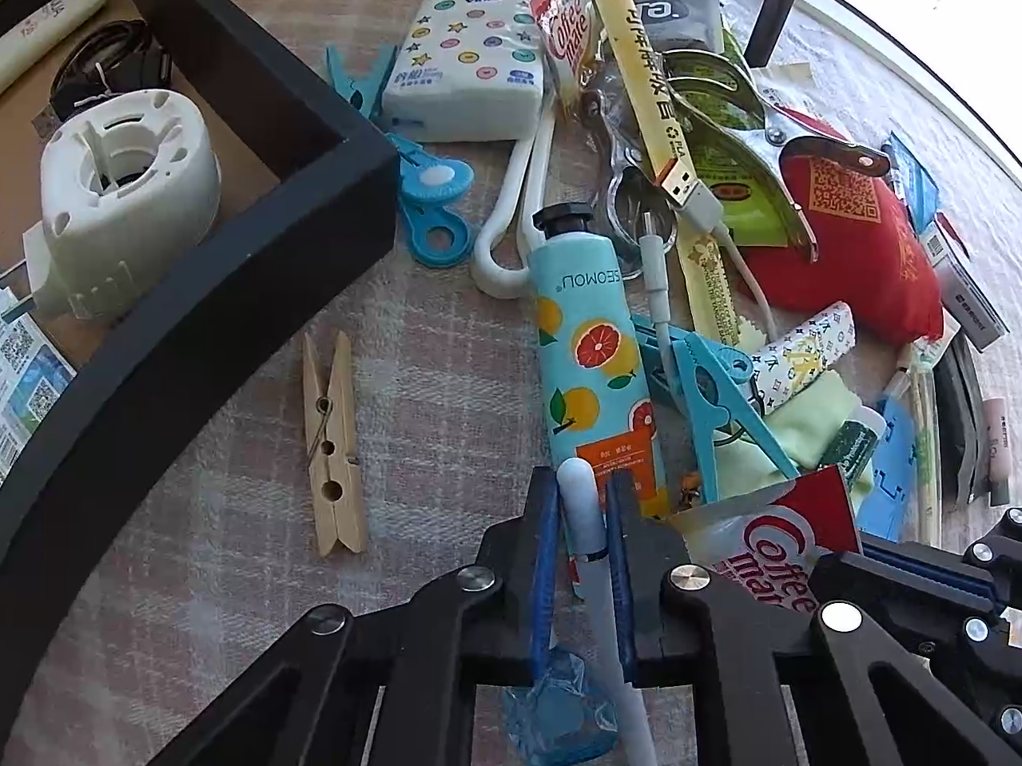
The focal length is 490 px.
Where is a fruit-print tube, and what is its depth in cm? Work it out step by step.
Position in the image: (593, 339)
Opposite edges: (540, 373), (639, 354)
Apparent span = √((639 - 540)² + (373 - 354)²) = 101 px
True span ≈ 2.8 cm
Distance from the camera = focal length · true span / apparent span = 490 · 2.8 / 101 = 13.6 cm
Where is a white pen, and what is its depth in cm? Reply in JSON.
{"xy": [597, 579], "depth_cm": 11.6}
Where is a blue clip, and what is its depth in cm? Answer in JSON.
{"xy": [721, 403], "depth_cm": 12.9}
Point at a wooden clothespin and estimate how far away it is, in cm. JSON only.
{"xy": [333, 443], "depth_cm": 11.2}
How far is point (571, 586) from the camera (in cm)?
13.3
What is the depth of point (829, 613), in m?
0.063
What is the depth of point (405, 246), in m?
0.147
